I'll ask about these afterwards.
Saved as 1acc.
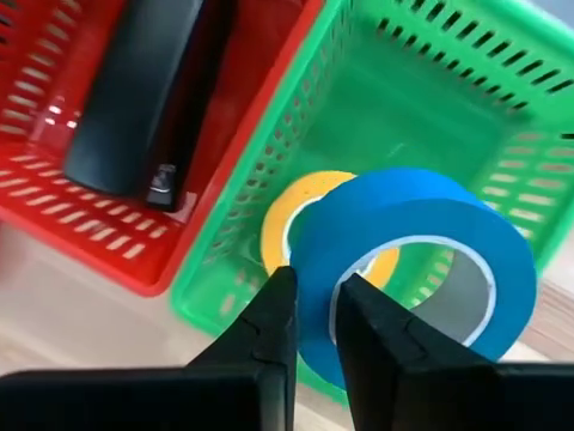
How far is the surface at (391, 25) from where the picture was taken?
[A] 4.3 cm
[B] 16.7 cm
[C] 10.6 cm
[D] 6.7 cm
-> B
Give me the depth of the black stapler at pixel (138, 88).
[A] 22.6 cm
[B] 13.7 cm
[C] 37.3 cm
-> B
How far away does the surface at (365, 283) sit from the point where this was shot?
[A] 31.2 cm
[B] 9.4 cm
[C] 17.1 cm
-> B
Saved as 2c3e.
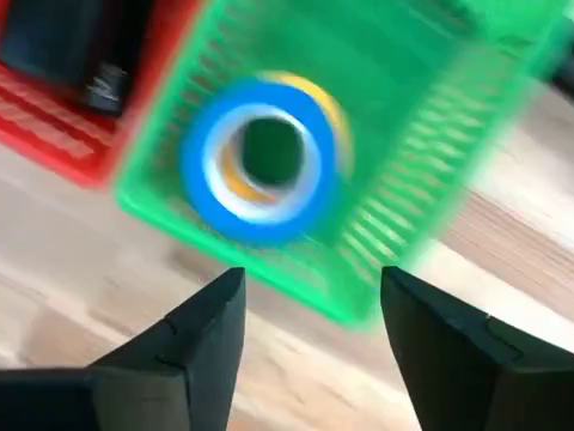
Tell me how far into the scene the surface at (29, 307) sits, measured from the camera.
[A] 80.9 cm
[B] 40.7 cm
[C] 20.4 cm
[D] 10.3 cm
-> C
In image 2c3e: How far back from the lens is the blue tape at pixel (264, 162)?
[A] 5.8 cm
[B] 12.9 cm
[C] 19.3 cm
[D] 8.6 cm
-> C
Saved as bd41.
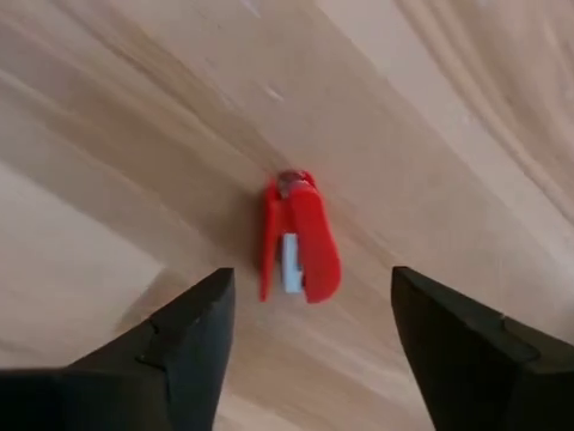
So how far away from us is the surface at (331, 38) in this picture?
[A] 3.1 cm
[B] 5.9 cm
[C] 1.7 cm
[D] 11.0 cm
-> D
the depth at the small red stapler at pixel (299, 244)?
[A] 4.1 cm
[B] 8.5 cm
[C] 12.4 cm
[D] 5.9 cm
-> C
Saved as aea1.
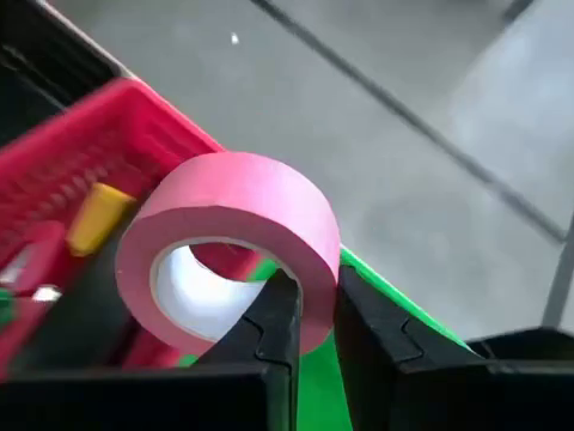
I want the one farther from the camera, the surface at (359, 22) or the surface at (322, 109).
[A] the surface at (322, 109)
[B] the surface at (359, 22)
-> B
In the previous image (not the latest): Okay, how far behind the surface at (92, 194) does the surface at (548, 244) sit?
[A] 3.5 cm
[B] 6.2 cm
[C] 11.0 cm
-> A
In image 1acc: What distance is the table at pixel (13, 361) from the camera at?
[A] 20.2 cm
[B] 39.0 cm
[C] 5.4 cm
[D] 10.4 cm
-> A
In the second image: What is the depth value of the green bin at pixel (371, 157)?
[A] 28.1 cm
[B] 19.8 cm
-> B
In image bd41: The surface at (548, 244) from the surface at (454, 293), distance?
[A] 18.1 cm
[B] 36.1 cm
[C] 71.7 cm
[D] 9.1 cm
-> D
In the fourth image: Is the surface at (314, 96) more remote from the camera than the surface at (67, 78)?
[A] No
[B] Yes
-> B
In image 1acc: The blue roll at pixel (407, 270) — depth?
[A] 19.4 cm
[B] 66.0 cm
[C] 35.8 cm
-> A
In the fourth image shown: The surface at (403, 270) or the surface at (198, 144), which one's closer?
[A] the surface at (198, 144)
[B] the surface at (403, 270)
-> A
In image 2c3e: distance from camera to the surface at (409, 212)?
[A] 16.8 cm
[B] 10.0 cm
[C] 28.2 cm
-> A
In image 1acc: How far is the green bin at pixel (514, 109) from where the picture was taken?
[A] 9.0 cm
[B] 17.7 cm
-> B
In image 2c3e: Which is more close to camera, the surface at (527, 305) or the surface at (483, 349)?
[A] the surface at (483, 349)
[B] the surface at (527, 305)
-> A
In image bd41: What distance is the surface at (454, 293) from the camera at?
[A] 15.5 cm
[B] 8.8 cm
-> B
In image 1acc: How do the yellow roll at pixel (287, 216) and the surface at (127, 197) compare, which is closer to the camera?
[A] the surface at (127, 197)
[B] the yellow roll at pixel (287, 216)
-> A
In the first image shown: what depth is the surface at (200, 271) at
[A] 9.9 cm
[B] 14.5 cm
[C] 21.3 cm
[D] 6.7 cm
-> B
